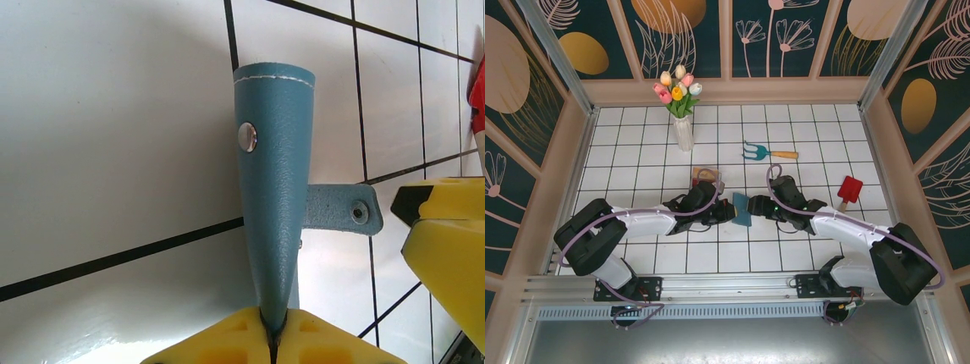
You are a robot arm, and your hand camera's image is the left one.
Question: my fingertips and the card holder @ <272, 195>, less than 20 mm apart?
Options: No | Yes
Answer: No

